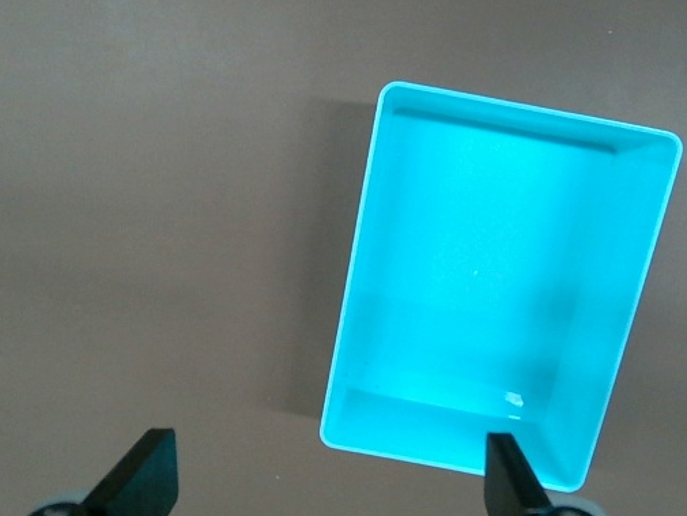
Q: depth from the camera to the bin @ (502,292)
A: It's 0.533 metres away.
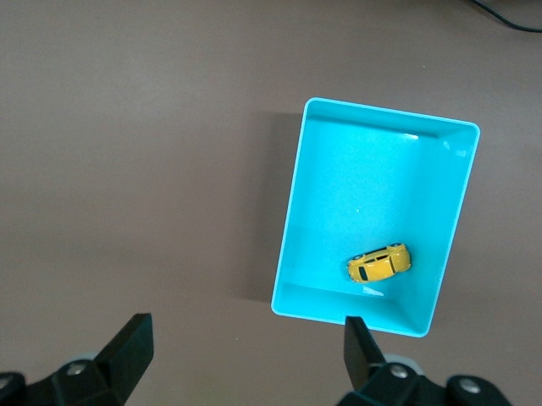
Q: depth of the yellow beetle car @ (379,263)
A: It's 0.539 metres away.
